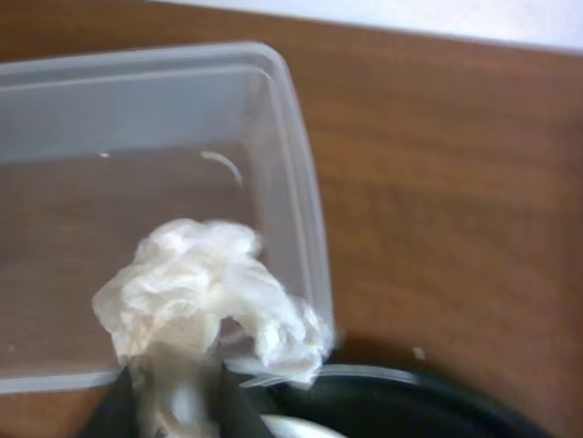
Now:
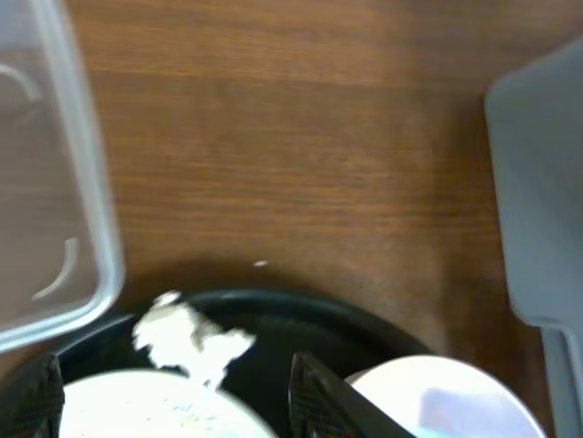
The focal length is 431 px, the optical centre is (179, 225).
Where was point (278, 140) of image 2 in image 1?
[445, 245]
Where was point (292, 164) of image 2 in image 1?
[457, 269]
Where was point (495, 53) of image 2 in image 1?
out of view
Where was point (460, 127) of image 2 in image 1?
out of view
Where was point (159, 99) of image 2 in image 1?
[341, 197]
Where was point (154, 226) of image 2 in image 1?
hidden
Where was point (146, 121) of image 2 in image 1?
[328, 213]
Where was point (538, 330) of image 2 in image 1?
out of view
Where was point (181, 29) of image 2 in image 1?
[366, 141]
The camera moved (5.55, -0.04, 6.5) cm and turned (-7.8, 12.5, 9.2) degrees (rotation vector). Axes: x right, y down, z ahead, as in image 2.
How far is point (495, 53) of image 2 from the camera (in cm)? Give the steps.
In image 1: out of view, so can't triangulate
Estimated depth: about 31.4 cm
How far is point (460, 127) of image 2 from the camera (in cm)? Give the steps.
In image 1: out of view, so can't triangulate
Estimated depth: about 29.9 cm
